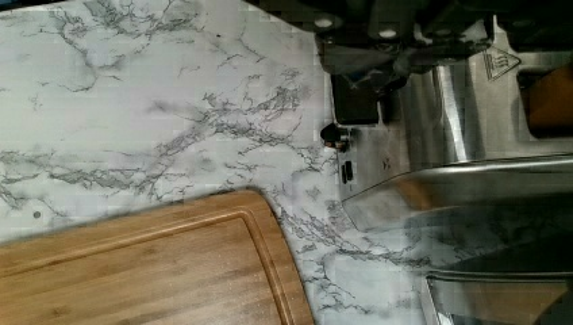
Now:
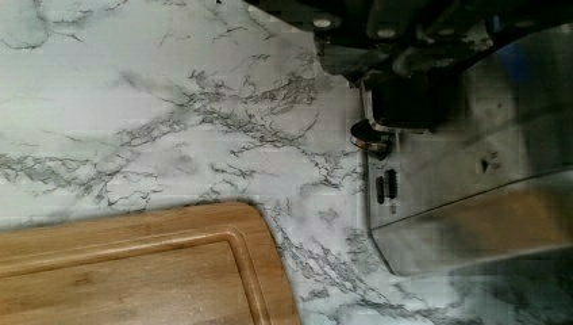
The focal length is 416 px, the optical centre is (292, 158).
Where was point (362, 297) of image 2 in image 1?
[340, 247]
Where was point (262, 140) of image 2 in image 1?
[261, 141]
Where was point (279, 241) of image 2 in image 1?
[278, 214]
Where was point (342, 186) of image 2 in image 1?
[322, 170]
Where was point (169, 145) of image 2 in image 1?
[194, 152]
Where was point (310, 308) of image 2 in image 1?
[303, 257]
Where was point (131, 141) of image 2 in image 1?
[167, 152]
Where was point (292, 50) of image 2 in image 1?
[278, 68]
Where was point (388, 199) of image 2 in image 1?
[348, 181]
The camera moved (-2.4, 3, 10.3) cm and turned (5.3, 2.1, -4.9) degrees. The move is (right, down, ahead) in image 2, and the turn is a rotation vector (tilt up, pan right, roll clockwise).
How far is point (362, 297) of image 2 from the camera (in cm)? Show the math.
Same point in image 1: (340, 247)
Lens distortion: small
Without the rotation = (340, 247) rotated by (-5.3, -2.1, 4.9) degrees = (316, 291)
Shift in x = 316 - 362 = -46 px
Pixels from centre = 316 - 292 = 24 px
Depth = (focal length * move right - pixels from centre * move ahead) / shift = (416 * (-2.4) - 24 * 10.3) / (-46) = (-998.4 - 247.2) / (-46) = -1245.6 / (-46) = 27.1 cm
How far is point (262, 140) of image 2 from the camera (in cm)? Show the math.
Same point in image 1: (261, 141)
Lens distortion: small
Without the rotation = (261, 141) rotated by (-5.3, -2.1, 4.9) degrees = (246, 176)
Shift in y = 176 - 140 = 36 px
Pixels from centre = 176 - 158 = 18 px
Depth = (focal length * move down - pixels from centre * move ahead) / shift = (416 * 3 - 18 * 10.3) / 36 = (1248 - 185.4) / 36 = 1062.6 / 36 = 29.5 cm
